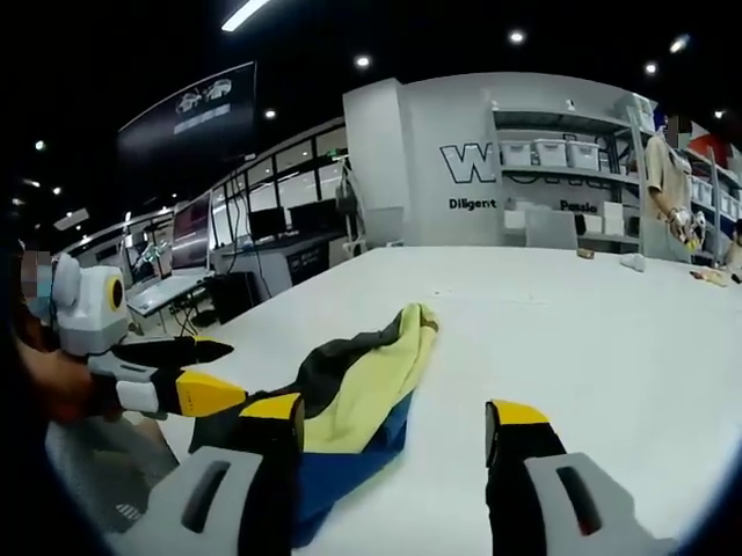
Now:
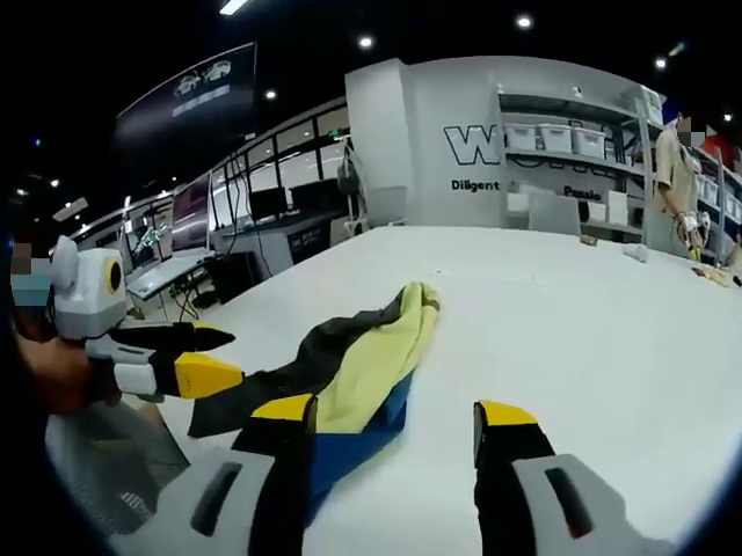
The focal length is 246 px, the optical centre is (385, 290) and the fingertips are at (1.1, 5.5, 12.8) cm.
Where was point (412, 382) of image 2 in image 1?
[411, 403]
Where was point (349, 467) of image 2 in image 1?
[349, 486]
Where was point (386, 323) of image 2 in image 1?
[385, 344]
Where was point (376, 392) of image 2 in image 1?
[375, 412]
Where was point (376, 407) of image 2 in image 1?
[375, 427]
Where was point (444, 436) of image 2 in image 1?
[444, 454]
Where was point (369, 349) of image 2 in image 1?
[368, 370]
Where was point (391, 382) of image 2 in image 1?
[390, 403]
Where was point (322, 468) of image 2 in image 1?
[321, 485]
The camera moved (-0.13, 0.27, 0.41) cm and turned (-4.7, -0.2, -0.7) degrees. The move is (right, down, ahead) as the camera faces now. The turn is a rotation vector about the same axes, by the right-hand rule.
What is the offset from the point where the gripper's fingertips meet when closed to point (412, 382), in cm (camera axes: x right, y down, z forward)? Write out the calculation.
Match in image 1: (411, 403)
Lens distortion: small
With the camera's turn undone = (411, 403) rotated by (4.7, 0.2, 0.7) degrees = (410, 380)
Parallax in x = 410 - 412 = -2 px, too small to triangulate
Depth ≈ 27.4 cm
Right of the camera ≈ 3.1 cm
Down from the camera ≈ 10.9 cm
From the fingertips = (right, down, depth) - fingertips = (3.1, 10.9, 27.4) - (1.1, 5.5, 12.8) = (2.0, 5.4, 14.6) cm
Between the fingers? no
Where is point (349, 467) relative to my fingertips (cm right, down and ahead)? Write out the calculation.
Match in image 1: (349, 486)
Lens distortion: too large to triangulate
Depth ≈ 16.4 cm
Right of the camera ≈ -3.0 cm
Down from the camera ≈ 14.7 cm
From the fingertips = (right, down, depth) - fingertips = (-3.0, 14.7, 16.4) - (1.1, 5.5, 12.8) = (-4.1, 9.2, 3.6) cm
Between the fingers? no
